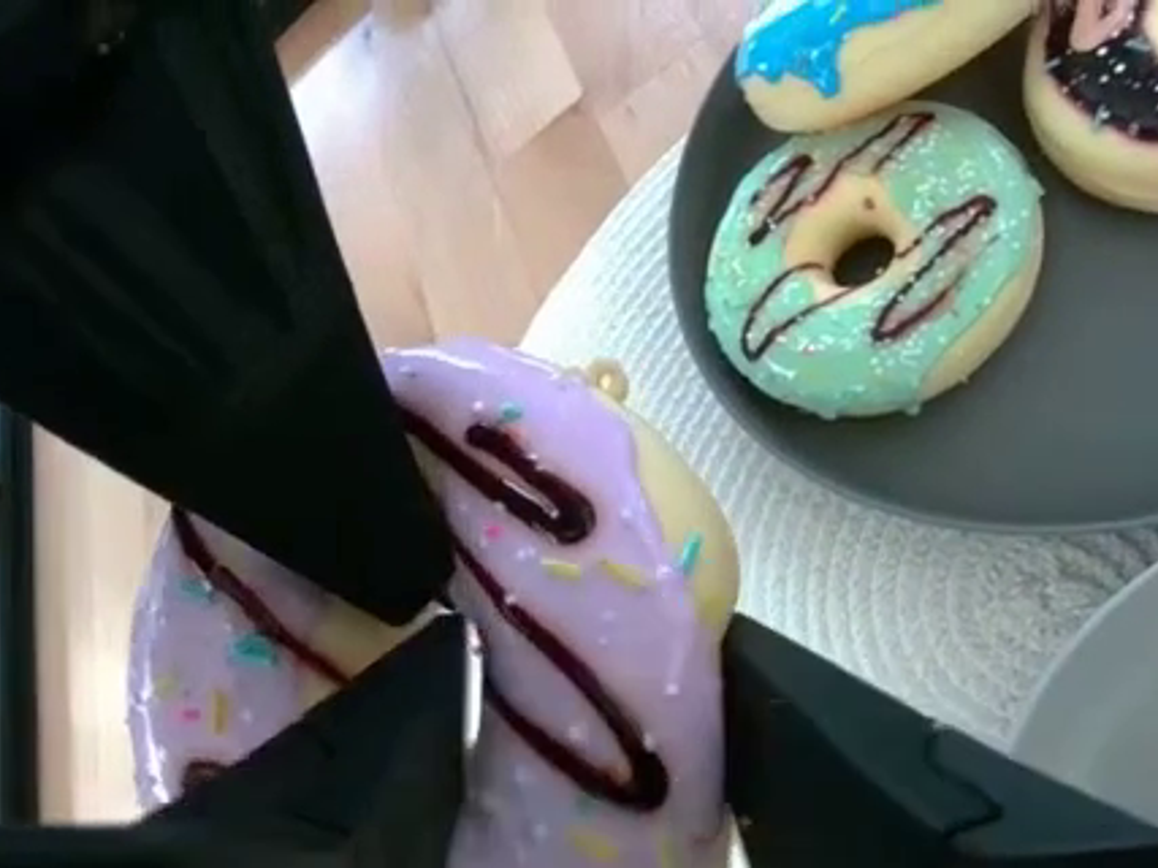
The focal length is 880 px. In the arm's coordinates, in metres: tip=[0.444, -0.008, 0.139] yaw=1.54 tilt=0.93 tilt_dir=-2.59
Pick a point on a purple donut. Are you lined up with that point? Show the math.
Purple donut: pixel (538, 652)
Going straight down, the gripper lands at: (598, 651)
Offset right in the image ≈ 0.001 m
Offset up in the image ≈ -0.003 m
Image right, in the arm's axes = (cos(yaw), sin(yaw)) = (cos(1.54), sin(1.54)) = (0.031, 1.000)
Image up, in the arm's axes = (-sin(yaw), cos(yaw)) = (-1.000, 0.031)
Move = offset right * image right + offset up * image up = 0.001 * (0.031, 1.000) + (-0.003) * (-1.000, 0.031) = (0.003, 0.001) m
Goal = tip + move = (0.444, -0.008) + (0.003, 0.001) = (0.447, -0.007) m
Length of the move = sqrt(0.003^2 + 0.001^2) = 0.003 m
Lined up (within 0.02 m)? 0.003 < 0.02, so yes
